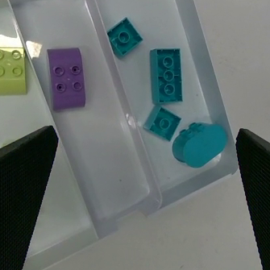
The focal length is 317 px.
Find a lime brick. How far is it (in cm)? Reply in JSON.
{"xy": [8, 70], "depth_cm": 30.8}
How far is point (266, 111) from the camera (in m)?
0.456
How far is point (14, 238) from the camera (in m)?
0.107
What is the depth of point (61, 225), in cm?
35.0
